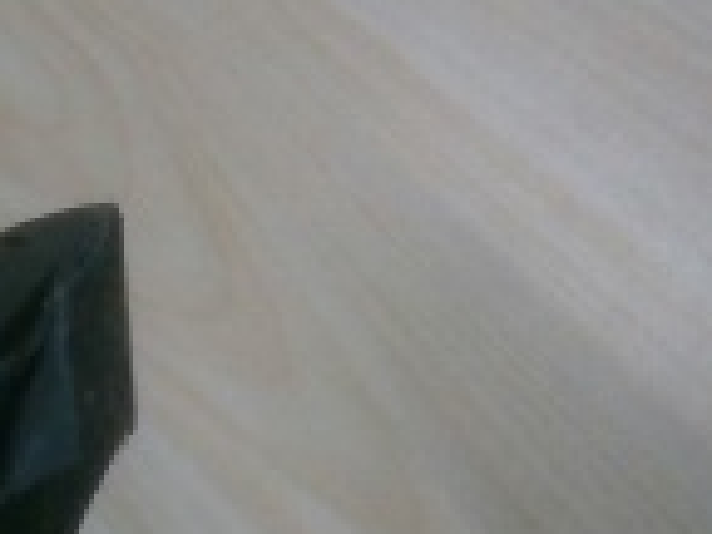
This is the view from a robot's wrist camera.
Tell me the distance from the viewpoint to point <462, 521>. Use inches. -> I'd estimate 5.4 inches.
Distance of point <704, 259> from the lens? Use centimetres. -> Roughly 14.0 centimetres.
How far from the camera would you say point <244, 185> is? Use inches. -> 6.7 inches from the camera.
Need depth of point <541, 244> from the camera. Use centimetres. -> Somewhere near 14.9 centimetres.
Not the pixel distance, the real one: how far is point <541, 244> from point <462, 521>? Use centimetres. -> Straight line: 3.9 centimetres.
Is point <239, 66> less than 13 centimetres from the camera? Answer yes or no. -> No
